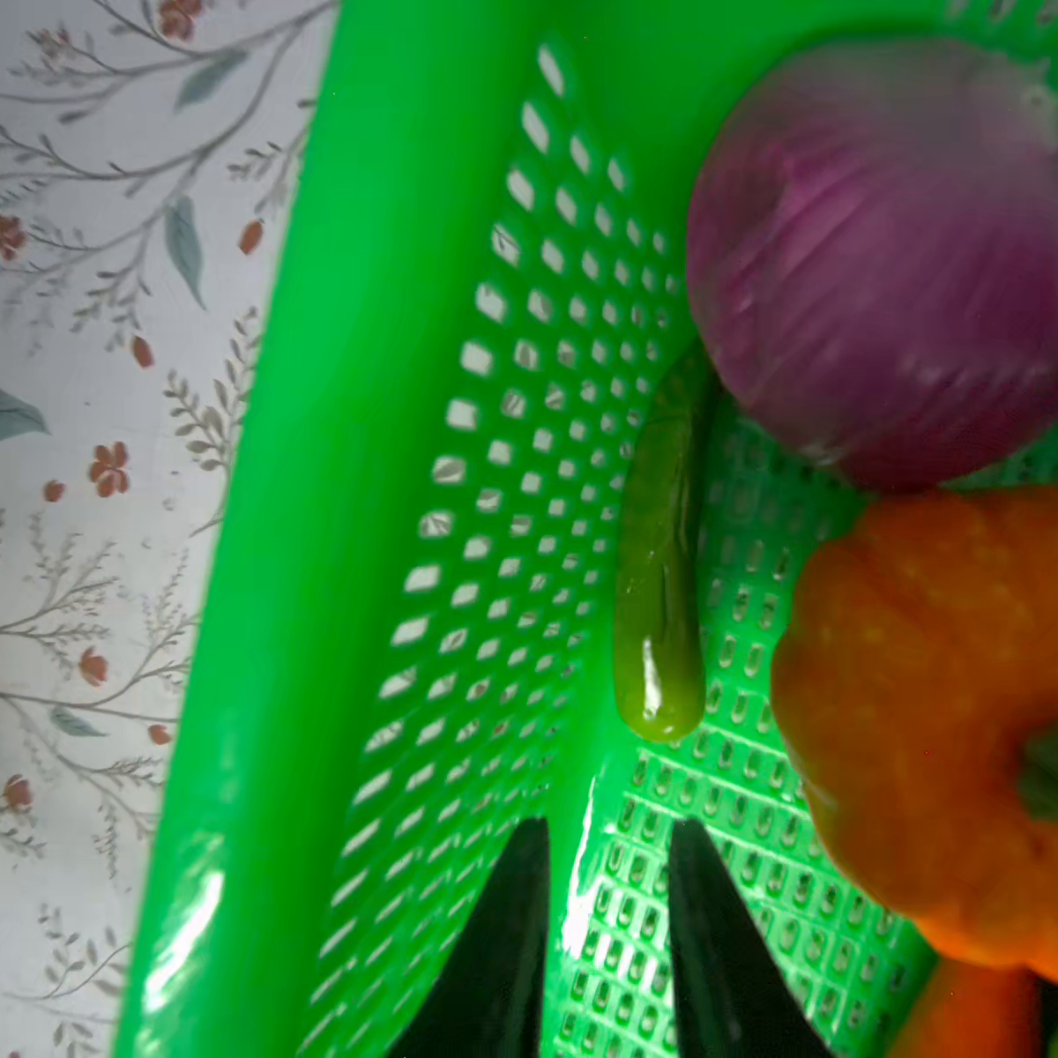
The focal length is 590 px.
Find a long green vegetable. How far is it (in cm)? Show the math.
Position in the image: (655, 622)
Endpoints: (620, 539), (696, 543)
Size in the image = √((696 - 620)² + (543 - 539)²) = 76 px
True size ≈ 1.8 cm
Distance = focal length × true size / size in the image = 590 × 1.8 / 76 = 14.0 cm
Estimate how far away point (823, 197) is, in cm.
8.3
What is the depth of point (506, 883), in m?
0.08
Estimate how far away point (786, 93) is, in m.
0.09
